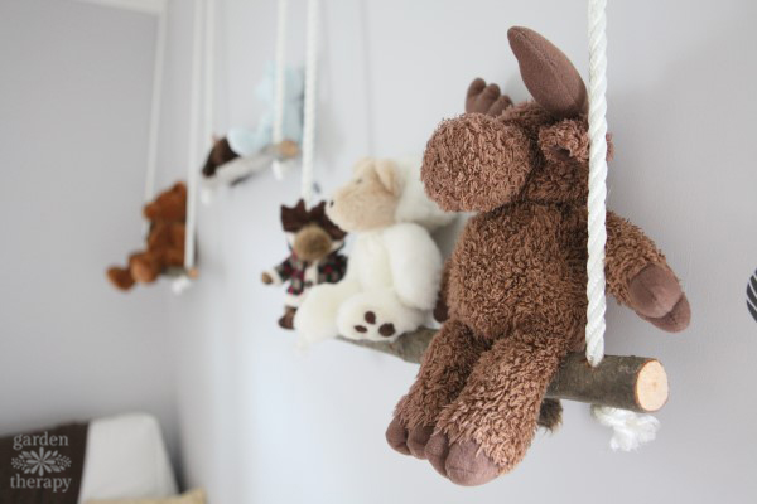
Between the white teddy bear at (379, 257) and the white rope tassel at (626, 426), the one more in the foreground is the white rope tassel.
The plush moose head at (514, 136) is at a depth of fifty-five centimetres.
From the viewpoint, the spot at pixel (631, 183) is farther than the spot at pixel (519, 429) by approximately nine centimetres.
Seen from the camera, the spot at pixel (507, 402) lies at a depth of fifty-two centimetres.
